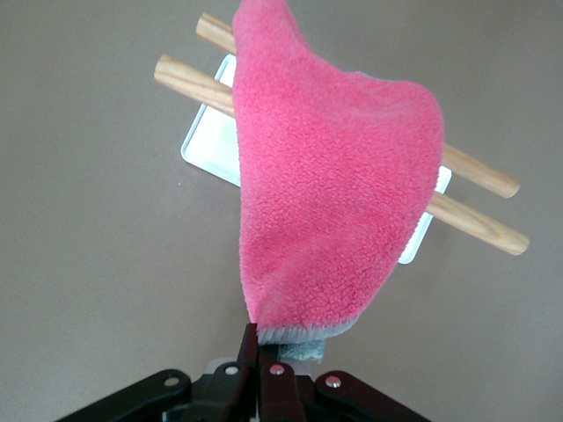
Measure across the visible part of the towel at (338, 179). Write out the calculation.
True size ≈ 8.9 cm
Edges: (241, 179), (436, 179)
Size in the image = 436 - 241 = 195 px
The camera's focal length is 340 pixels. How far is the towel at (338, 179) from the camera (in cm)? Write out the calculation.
Depth = focal length · true size / size in the image = 340 · 8.9 / 195 = 15.5 cm
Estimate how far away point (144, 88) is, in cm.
30.1
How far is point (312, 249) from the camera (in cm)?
14.4
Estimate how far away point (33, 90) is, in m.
0.29
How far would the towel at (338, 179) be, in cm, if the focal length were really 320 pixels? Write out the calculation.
Depth = focal length · true size / size in the image = 320 · 8.9 / 195 = 14.6 cm
